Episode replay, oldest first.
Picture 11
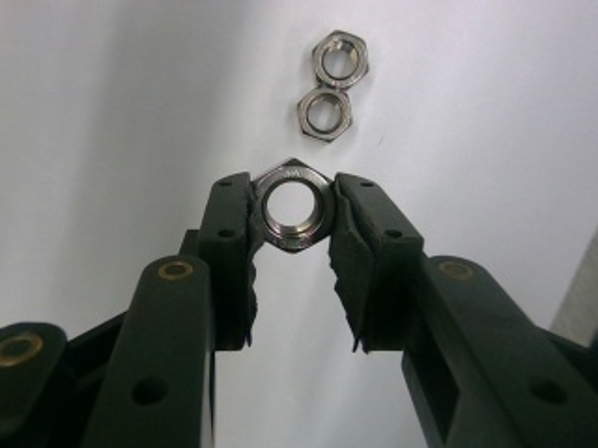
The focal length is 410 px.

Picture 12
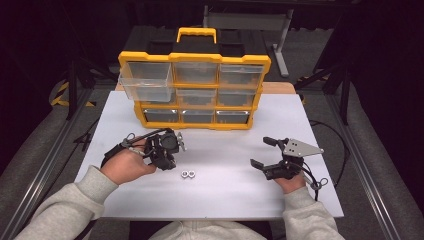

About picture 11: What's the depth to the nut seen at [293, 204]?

18.3 cm

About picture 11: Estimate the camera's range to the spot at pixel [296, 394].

19.7 cm

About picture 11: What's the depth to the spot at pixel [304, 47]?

17.3 cm

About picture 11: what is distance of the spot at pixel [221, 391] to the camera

19.5 cm

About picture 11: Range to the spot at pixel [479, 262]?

19.1 cm

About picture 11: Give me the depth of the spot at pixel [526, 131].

18.3 cm

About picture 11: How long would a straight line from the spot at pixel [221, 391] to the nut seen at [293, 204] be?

9.8 cm

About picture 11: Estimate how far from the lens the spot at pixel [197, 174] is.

17.9 cm

